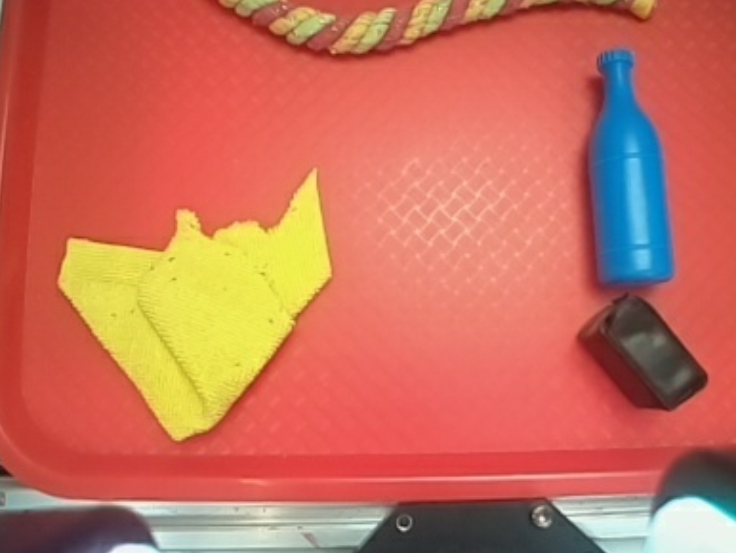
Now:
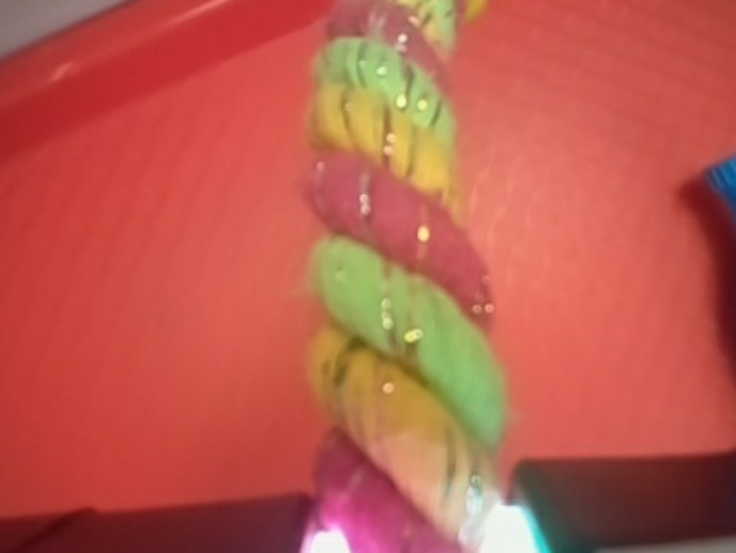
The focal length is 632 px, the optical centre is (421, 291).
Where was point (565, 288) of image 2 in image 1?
[501, 106]
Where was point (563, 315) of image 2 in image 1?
[494, 119]
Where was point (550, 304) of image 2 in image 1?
[489, 110]
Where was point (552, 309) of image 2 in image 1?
[489, 114]
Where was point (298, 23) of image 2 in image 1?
out of view
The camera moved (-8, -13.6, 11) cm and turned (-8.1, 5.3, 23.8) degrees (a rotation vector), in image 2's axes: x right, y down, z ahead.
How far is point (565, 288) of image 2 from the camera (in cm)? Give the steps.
Same point in image 1: (501, 106)
Lens distortion: small
Corrected for the turn = (501, 106) rotated by (8.1, -5.3, -23.8) degrees = (342, 1)
Shift in y = 1 - 288 = -287 px
Pixels from centre = 1 - 291 = -290 px
Depth = (focal length × move down - pixels from centre × move ahead) / shift = (632 × (-13.6) - (-290) × 11) / (-287) = (-8595.2 - (-3190)) / (-287) = -5405.2 / (-287) = 18.8 cm
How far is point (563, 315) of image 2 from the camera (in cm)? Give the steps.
Same point in image 1: (494, 119)
Lens distortion: small
Corrected for the turn = (494, 119) rotated by (8.1, -5.3, -23.8) degrees = (341, 18)
Shift in y = 18 - 315 = -297 px
Pixels from centre = 18 - 291 = -273 px
Depth = (focal length × move down - pixels from centre × move ahead) / shift = (632 × (-13.6) - (-273) × 11) / (-297) = (-8595.2 - (-3003)) / (-297) = -5592.2 / (-297) = 18.8 cm
